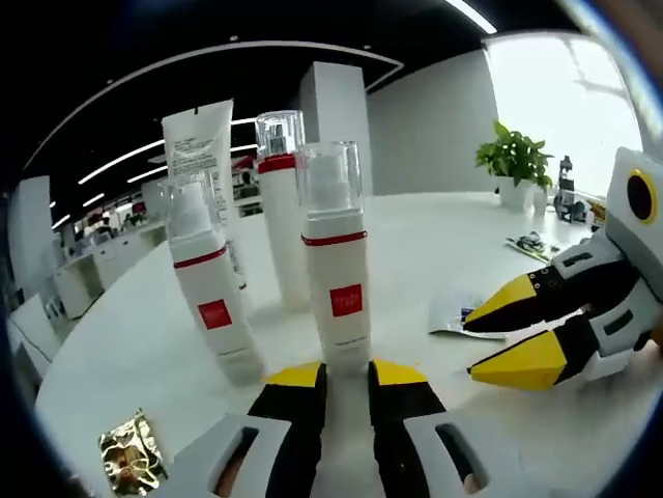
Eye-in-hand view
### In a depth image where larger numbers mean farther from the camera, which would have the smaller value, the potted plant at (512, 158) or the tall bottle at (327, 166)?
The tall bottle

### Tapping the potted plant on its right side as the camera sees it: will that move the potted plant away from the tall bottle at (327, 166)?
No

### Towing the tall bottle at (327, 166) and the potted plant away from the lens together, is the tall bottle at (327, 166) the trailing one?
Yes

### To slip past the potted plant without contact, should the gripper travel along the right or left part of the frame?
Left

